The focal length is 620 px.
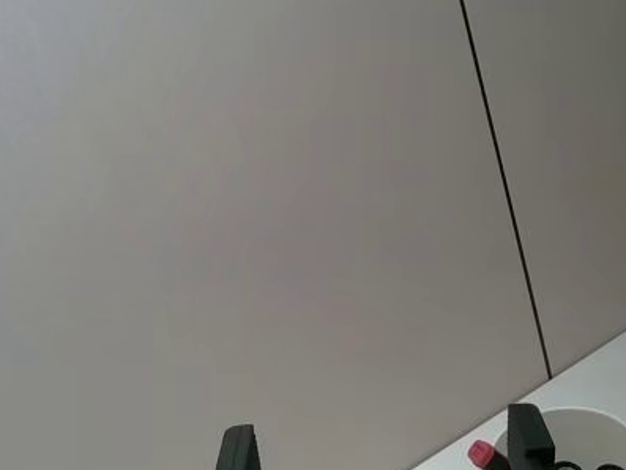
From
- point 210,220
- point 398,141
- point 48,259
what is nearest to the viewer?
point 48,259

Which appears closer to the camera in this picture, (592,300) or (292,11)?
(292,11)

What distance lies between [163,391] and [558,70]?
0.438 m

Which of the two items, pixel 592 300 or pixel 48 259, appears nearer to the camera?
pixel 48 259

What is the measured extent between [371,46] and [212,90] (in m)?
0.133

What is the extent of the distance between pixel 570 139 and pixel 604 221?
98 mm

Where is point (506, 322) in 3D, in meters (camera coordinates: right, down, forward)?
(0.184, 0.083, 0.578)

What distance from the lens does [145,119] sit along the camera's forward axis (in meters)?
0.425

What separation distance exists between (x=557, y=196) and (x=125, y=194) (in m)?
0.390

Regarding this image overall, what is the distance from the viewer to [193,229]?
1.468ft

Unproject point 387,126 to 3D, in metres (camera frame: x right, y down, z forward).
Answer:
(0.060, -0.087, 0.499)

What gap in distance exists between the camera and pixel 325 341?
1.652ft

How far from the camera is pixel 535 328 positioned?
0.592m

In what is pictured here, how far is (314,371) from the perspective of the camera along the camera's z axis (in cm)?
50.2

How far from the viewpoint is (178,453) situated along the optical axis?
0.463 m

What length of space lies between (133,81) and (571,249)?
429 millimetres

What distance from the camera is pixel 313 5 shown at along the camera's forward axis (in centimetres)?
46.2

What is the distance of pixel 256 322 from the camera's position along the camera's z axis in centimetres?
47.7

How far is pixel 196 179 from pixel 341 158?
11.5 centimetres

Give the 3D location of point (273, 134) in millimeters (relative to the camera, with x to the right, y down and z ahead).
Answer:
(-29, -74, 463)

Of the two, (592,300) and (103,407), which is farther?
(592,300)

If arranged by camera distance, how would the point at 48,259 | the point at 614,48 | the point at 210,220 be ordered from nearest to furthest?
the point at 48,259
the point at 210,220
the point at 614,48

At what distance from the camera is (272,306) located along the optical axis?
1.575ft
